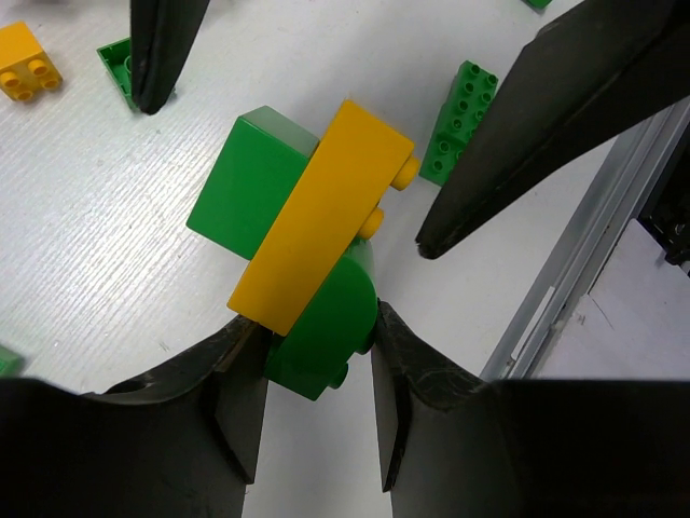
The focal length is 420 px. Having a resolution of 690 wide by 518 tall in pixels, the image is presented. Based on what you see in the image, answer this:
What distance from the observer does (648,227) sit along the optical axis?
0.388m

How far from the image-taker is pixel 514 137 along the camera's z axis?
0.101m

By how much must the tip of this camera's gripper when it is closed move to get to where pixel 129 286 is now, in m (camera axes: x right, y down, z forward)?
(-0.123, -0.002, 0.113)

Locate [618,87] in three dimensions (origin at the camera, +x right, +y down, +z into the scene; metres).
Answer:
(0.055, -0.034, 0.081)

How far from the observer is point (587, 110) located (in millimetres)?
85

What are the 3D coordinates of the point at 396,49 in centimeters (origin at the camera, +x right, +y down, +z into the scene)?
(4.6, -16.7, 32.8)

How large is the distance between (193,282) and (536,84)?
0.229m

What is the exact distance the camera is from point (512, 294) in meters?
0.345

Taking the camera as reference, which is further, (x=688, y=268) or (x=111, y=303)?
(x=688, y=268)

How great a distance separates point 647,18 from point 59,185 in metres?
0.287

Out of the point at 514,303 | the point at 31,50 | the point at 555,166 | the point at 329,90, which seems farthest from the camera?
the point at 514,303

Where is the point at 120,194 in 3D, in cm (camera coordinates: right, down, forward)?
(-13.6, -4.3, 26.4)

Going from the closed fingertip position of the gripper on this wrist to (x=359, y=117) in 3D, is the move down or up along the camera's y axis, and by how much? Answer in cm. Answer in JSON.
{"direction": "up", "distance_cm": 5.0}

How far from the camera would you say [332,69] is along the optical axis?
31.1 centimetres

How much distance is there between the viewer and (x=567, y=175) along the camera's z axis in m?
0.370

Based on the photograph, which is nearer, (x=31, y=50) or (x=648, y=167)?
(x=31, y=50)

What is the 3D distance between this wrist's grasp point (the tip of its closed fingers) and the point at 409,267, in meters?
0.180

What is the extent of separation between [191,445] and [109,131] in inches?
10.11

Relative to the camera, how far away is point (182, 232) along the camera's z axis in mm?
273

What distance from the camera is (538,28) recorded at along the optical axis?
0.370 metres

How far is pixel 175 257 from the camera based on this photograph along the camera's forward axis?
27.1 centimetres

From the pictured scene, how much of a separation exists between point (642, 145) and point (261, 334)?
441 mm

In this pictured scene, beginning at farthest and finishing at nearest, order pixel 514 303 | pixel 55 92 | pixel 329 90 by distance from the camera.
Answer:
pixel 514 303
pixel 329 90
pixel 55 92

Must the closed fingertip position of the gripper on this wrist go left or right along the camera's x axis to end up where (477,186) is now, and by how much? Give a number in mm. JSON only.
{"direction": "right", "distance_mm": 41}

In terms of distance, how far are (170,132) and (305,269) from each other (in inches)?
8.32

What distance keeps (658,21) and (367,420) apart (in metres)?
0.277

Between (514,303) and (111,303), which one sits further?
(514,303)
